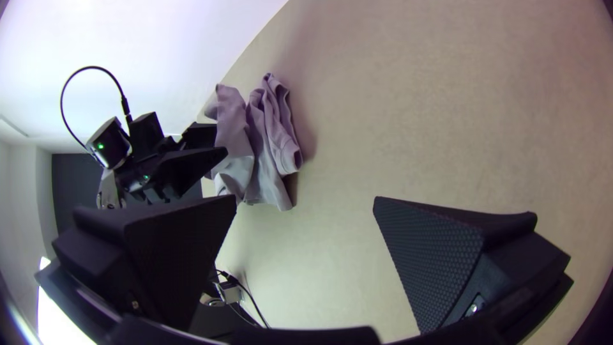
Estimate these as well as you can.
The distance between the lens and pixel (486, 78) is 4.9 in.
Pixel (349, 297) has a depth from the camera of 9.4 in.
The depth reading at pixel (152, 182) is 9.9 in.
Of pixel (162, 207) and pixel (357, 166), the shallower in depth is pixel (162, 207).
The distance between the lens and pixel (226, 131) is 11.1 in.
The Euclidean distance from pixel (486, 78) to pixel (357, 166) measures 6.3 in.
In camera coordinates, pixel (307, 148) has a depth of 11.8 in.
